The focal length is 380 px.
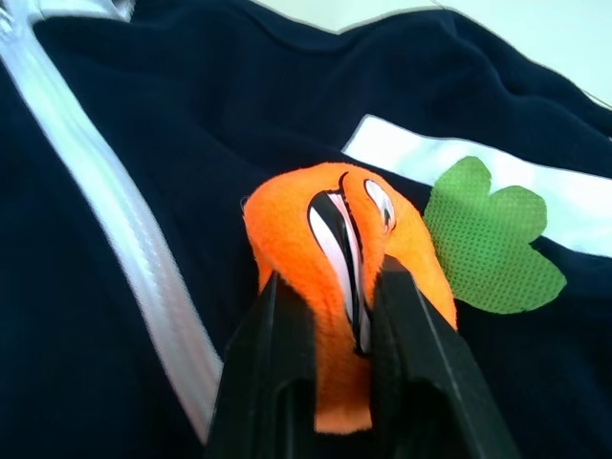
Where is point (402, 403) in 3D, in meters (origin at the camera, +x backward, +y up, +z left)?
(-0.062, -0.029, -0.017)

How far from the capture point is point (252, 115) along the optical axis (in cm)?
14.9

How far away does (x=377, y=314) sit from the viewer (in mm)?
70

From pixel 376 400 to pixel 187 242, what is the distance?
0.208 ft

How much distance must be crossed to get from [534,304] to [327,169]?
2.72 inches

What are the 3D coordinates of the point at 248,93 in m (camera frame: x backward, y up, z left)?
(-0.154, 0.056, 0.022)

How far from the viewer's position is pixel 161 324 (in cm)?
9.4

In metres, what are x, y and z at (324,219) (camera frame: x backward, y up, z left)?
(-0.080, 0.002, -0.005)

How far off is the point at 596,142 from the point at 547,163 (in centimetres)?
2.0

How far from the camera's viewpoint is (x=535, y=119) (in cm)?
14.4

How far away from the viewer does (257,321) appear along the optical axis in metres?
0.066

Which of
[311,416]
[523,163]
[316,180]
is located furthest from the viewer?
[523,163]

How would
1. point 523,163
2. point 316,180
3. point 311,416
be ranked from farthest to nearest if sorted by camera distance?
1. point 523,163
2. point 316,180
3. point 311,416

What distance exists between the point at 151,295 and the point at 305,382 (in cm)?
5.4

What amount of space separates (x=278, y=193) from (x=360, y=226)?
0.064ft

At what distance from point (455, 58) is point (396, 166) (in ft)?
0.185

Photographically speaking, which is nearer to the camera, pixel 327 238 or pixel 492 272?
pixel 327 238

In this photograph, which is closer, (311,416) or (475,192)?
(311,416)

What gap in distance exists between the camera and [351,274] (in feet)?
0.247

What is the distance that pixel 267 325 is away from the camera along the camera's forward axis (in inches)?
2.55

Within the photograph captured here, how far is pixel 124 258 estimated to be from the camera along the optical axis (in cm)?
10.0

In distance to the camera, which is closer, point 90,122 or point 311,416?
point 311,416

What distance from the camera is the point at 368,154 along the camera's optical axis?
0.144 meters
